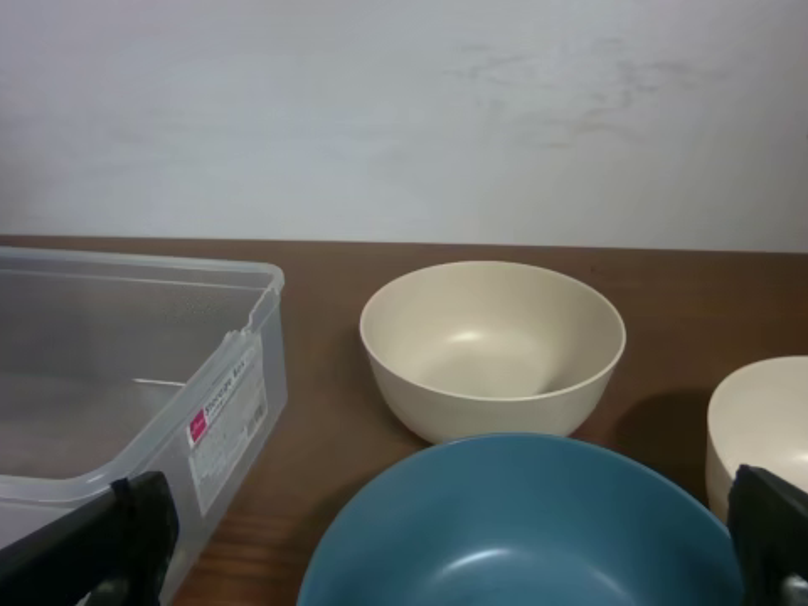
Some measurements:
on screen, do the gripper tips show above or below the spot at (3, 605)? above
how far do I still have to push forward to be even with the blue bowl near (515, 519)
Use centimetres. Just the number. 12.4
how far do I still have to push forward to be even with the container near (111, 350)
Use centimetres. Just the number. 26.6
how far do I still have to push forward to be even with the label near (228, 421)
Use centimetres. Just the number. 16.0
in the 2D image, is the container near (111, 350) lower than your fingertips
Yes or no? no
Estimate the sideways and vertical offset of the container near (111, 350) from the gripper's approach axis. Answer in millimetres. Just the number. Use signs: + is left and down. (236, 123)
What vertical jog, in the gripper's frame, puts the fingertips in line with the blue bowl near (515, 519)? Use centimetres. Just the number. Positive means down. 13.4
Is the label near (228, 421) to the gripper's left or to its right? left
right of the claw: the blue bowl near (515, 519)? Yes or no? yes
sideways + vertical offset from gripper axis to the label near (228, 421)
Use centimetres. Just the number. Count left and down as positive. (11.0, 10.4)
